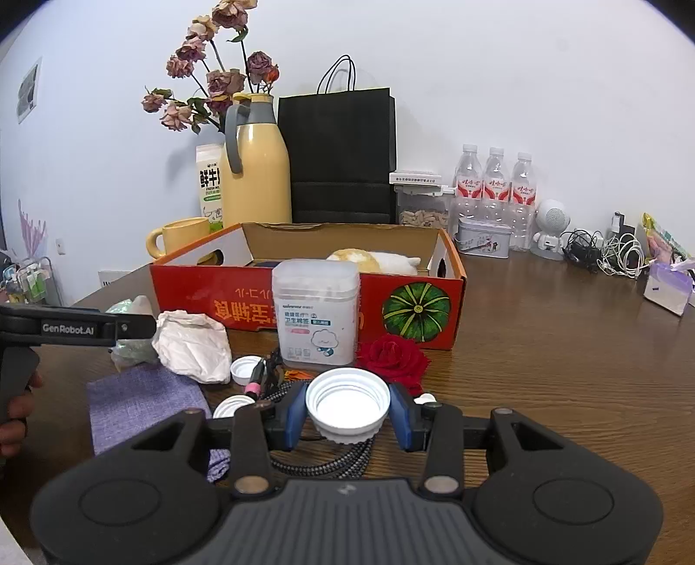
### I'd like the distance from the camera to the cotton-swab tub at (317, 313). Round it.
24 centimeters

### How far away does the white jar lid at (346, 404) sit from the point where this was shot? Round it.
12 centimeters

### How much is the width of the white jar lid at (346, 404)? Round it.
3 centimeters

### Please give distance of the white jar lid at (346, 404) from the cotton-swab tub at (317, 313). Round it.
12 centimeters

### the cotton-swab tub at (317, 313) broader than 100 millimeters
no

